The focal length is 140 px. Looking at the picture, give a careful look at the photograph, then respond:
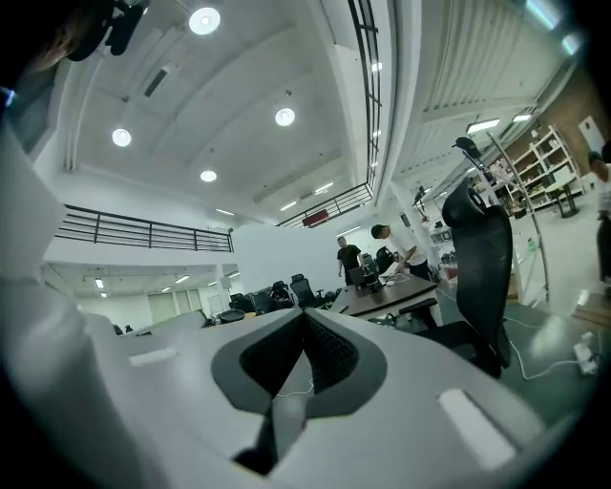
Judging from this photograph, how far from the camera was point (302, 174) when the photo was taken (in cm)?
693.4

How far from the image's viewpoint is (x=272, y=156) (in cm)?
538.2

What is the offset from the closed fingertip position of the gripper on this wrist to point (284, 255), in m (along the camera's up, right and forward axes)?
(-0.452, -0.654, 4.243)

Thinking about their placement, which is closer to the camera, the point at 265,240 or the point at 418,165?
the point at 418,165

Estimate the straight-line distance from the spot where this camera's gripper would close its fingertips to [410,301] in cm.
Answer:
95.5

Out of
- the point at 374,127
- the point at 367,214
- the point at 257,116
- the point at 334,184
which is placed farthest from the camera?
the point at 334,184

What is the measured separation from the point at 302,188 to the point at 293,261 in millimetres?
5276

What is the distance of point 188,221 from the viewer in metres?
4.193

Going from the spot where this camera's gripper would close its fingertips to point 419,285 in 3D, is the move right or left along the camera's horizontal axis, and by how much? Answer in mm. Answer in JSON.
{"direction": "right", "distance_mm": 781}

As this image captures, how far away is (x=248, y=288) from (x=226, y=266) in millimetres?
1304

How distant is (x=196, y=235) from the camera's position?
408.9cm

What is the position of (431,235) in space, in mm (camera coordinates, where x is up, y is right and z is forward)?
(65, 2364, 2193)

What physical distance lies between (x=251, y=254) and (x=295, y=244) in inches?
64.45

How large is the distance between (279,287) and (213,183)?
17.332ft

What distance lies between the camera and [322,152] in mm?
5902

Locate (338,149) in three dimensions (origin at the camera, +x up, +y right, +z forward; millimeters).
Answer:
(4116, 1507, 5932)

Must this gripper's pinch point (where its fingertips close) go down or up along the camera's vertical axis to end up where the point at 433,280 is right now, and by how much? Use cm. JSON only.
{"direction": "down", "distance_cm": 74.6}

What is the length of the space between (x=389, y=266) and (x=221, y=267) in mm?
4852

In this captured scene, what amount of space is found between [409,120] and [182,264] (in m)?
5.600

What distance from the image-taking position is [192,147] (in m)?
3.637

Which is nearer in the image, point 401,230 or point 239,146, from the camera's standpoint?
point 401,230

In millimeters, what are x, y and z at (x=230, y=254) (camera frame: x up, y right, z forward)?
(-583, -2806, 5018)

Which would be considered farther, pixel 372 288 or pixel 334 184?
pixel 334 184

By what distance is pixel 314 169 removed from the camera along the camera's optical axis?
22.465ft

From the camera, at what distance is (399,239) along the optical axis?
62.95 inches

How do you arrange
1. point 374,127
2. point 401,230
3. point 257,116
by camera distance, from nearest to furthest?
point 401,230 → point 374,127 → point 257,116

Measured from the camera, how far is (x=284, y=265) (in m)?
4.282
